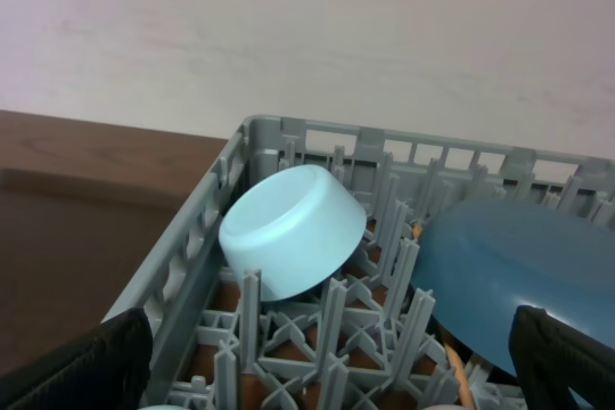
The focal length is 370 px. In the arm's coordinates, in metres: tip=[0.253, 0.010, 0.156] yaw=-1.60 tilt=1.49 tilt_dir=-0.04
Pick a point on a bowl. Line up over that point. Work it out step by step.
Bowl: pixel (293, 232)
Going straight down, the gripper lands: below the picture
Offset right in the picture ~ -0.015 m
Offset up in the picture ~ 0.135 m
Picture right, in the arm's axes = (cos(yaw), sin(yaw)) = (cos(-1.60), sin(-1.60)) = (-0.029, -1.000)
Picture up, in the arm's axes = (-sin(yaw), cos(yaw)) = (1.000, -0.029)
Move = offset right * picture right + offset up * picture up = -0.015 * (-0.029, -1.000) + 0.135 * (1.000, -0.029) = (0.135, 0.011) m
Target = tip + move = (0.253, 0.010) + (0.135, 0.011) = (0.388, 0.021) m
Distance to move = sqrt(0.135**2 + 0.011**2) = 0.135 m
Lined up before moving (within 0.02 m)? 0.135 >= 0.02, so no
